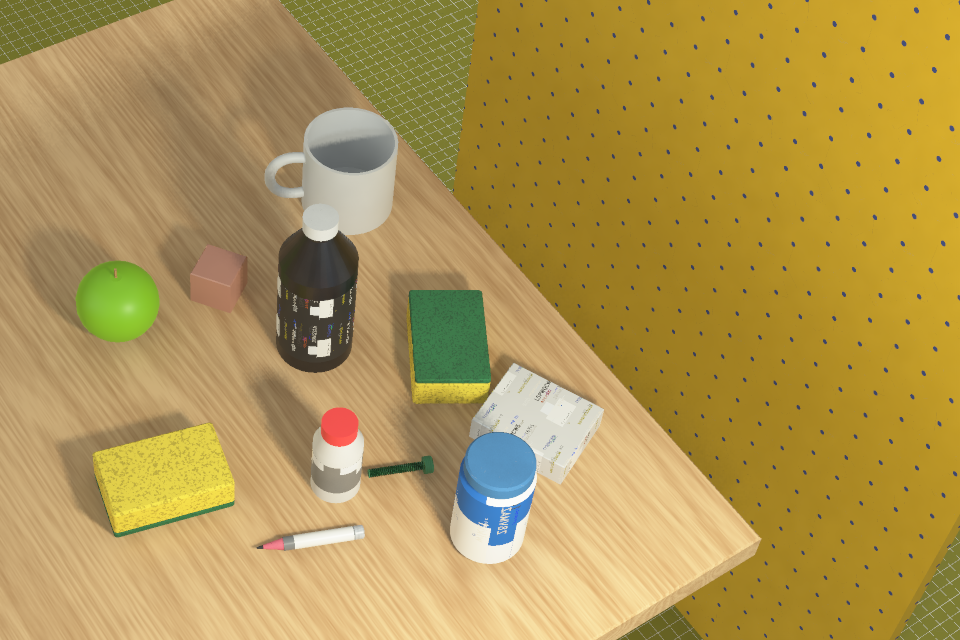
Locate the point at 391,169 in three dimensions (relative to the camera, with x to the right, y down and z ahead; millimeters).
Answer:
(-81, -138, 1695)

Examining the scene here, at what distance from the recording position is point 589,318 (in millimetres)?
2340

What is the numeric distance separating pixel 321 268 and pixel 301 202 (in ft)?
0.768

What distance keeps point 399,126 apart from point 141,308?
56.44 inches

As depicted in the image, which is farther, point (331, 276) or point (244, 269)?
point (244, 269)

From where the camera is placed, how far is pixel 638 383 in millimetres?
2305

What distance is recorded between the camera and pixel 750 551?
1.573 m

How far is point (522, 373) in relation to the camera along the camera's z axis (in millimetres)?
1615

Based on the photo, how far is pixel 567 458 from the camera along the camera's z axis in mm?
1563

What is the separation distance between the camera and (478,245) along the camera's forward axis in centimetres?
173.9

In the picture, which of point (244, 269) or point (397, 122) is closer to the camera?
point (244, 269)

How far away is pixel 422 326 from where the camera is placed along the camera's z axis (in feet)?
5.328

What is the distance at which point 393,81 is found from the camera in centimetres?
304.2

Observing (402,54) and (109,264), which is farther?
(402,54)

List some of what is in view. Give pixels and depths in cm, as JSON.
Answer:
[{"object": "bottle", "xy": [316, 293], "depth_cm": 154.0}, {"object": "mug", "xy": [346, 152], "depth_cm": 176.3}]

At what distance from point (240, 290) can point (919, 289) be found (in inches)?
25.62

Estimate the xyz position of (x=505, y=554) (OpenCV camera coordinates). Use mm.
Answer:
(21, 192, 1509)

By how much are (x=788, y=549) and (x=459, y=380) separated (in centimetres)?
72.8
